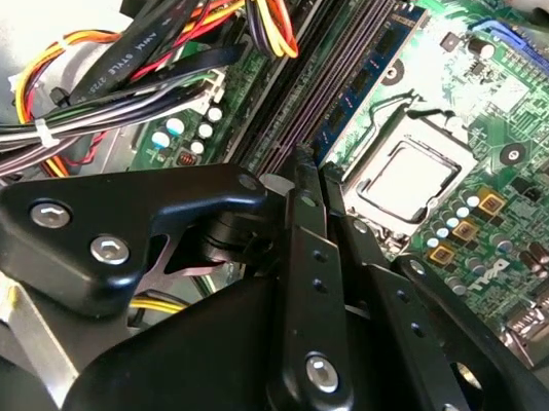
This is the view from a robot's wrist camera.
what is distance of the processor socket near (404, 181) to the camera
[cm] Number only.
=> 19.3
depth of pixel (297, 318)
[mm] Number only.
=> 72
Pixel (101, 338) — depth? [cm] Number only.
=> 6.7
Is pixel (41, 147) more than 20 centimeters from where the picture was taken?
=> No.
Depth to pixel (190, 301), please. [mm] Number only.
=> 254
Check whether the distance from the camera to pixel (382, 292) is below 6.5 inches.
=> Yes.
